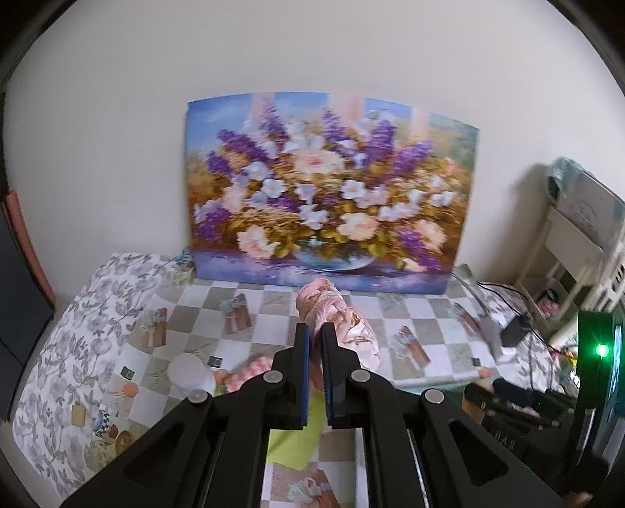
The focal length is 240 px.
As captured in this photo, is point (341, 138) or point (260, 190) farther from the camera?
point (260, 190)

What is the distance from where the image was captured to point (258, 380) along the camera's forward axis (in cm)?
7.5

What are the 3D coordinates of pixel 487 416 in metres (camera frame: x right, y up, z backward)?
(0.124, -0.105, -0.110)

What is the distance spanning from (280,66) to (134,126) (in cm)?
37.4

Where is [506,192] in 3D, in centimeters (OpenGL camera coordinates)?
(50.6, 19.7, -44.3)

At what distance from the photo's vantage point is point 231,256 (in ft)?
1.634

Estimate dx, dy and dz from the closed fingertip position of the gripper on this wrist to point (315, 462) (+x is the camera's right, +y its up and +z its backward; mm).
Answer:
(6, -234, -123)

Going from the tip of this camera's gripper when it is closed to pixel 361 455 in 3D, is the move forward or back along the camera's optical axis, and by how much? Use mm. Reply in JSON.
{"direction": "forward", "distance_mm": 127}

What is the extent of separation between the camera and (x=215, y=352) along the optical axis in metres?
0.385

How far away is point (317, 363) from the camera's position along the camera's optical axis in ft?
0.393

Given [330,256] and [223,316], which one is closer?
[223,316]

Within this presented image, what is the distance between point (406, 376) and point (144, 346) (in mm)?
484

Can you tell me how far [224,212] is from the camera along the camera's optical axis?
45.6 centimetres

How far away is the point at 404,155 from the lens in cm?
39.3

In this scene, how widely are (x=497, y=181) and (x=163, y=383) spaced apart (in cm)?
83.5

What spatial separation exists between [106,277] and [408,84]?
2.880ft

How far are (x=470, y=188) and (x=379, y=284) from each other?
0.298 meters

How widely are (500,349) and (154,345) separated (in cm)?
69.7

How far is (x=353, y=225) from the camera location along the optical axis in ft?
1.507

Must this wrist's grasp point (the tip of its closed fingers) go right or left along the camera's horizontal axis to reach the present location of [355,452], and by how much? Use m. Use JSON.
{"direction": "right", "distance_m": 0.063}

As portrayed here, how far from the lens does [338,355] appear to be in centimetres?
9.4

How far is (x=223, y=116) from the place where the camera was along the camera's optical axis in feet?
1.212

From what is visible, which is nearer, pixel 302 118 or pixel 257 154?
pixel 302 118

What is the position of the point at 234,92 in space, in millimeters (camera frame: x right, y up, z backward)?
(-151, 348, -359)

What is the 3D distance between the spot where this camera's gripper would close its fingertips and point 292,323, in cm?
32.7
